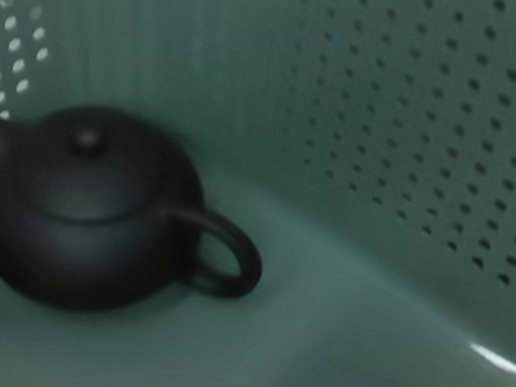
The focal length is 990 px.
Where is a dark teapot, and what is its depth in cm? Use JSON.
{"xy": [92, 216], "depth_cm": 33.6}
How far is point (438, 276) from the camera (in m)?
0.36
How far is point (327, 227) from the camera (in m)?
0.39
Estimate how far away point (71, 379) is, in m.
0.34
